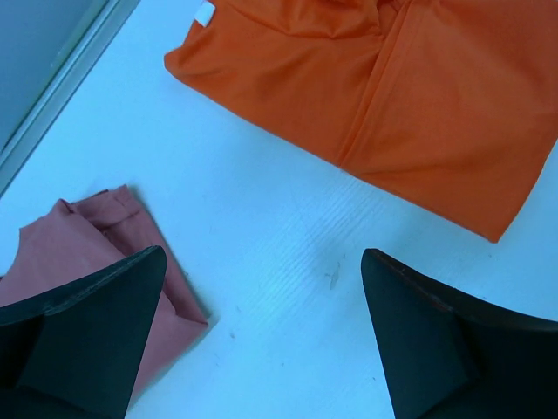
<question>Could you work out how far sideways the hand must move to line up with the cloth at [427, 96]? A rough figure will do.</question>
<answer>6in to the right, roughly.</answer>
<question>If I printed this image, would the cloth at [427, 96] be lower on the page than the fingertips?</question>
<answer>No.</answer>
